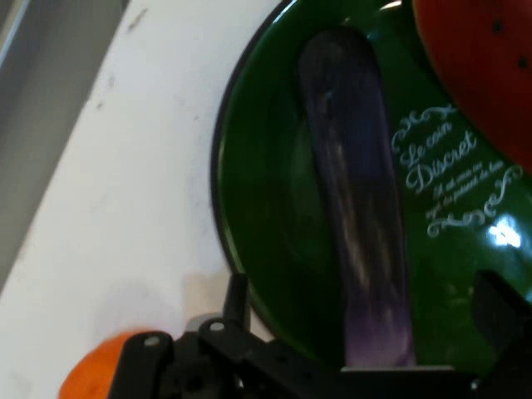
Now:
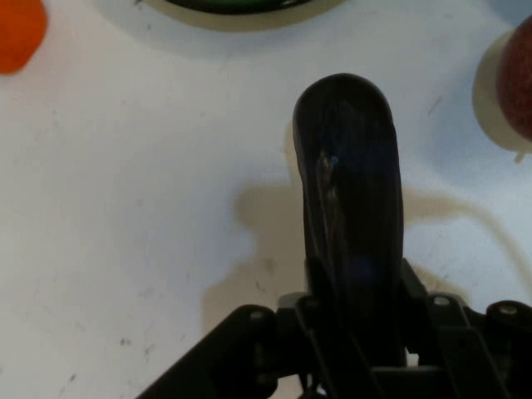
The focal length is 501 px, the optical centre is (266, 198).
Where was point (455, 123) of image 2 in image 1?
out of view
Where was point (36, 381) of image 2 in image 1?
out of view
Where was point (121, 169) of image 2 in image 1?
out of view
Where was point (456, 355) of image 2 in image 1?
on the gripper
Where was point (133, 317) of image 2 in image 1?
out of view
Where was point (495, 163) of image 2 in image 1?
out of view
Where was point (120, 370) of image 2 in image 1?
out of view
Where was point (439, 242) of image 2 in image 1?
out of view
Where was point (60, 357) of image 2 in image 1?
out of view
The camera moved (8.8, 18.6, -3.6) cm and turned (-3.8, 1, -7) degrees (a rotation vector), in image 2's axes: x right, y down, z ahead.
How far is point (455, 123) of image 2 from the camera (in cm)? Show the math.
In image 1: out of view, so can't triangulate
Depth by eye ≈ 26.7 cm
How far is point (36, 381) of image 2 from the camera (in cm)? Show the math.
In image 1: out of view, so can't triangulate
Depth by eye ≈ 31.5 cm
